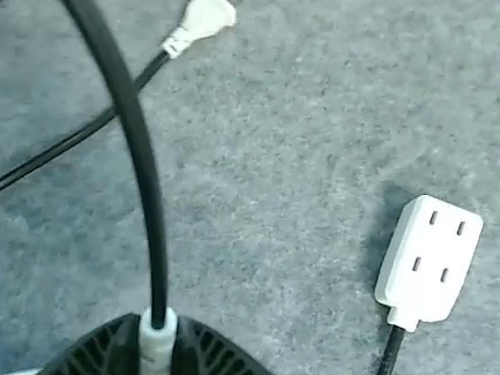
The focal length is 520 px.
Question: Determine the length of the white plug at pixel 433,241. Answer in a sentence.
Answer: The longest side of the white plug at pixel 433,241 is approximately 0.056 m.

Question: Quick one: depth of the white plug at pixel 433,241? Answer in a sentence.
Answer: In this image, the depth of the white plug at pixel 433,241 is roughly 0.218 m.

